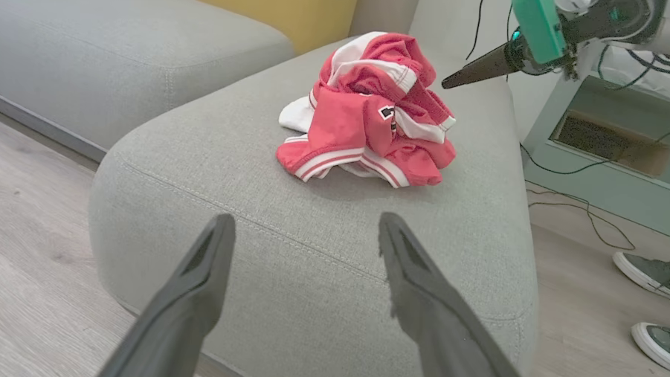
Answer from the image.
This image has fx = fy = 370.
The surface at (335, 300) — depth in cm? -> I'd say 36.0 centimeters.
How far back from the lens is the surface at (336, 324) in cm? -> That's 36.5 centimeters.
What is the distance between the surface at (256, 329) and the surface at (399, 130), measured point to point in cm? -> 27.1 centimeters
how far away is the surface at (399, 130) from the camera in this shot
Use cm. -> Its depth is about 39.9 centimeters.
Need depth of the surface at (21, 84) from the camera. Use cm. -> The camera is 79.8 centimeters from the surface at (21, 84).
